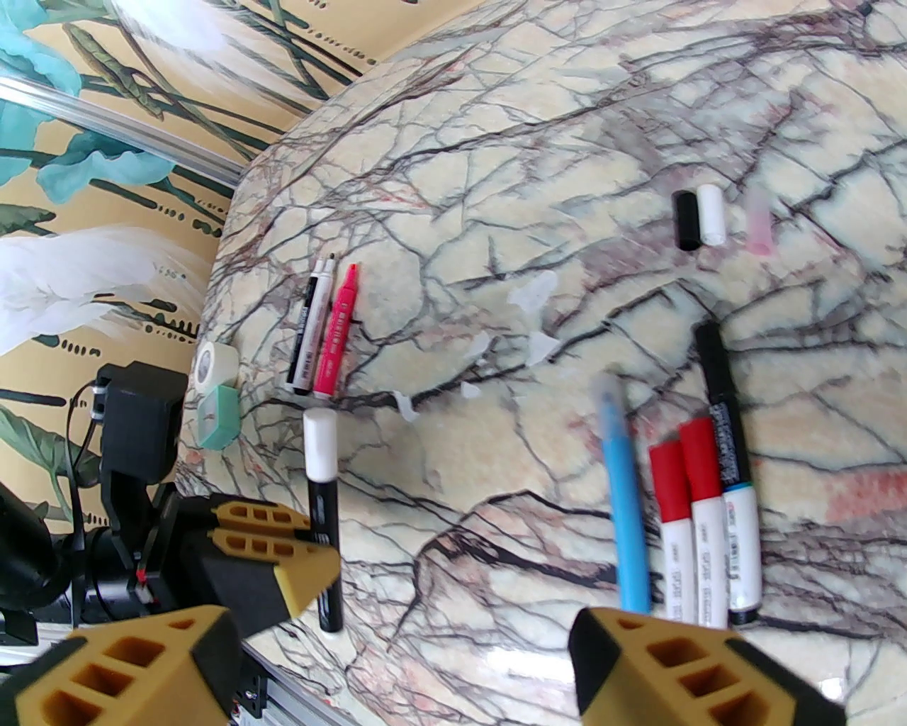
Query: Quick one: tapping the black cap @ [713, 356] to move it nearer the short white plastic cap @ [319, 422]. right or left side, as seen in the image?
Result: Right
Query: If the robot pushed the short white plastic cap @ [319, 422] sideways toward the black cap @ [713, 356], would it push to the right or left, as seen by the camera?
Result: Right
